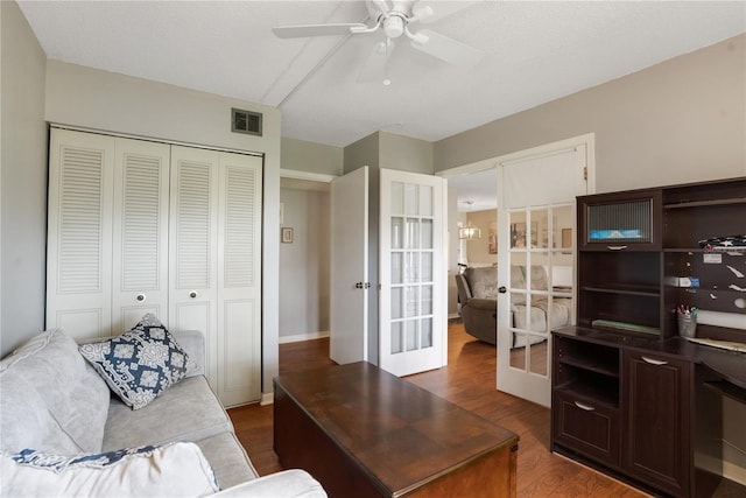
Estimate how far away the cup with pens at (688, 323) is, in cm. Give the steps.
Endpoints: (687, 305), (684, 338)
Real span ≈ 18.8 cm
Span in the image = √((687 − 684)² + (338 − 305)²) = 33 px
Focal length ≈ 350 px
Depth = focal length × real span / span in the image = 350 × 18.8 / 33 = 199.4 cm
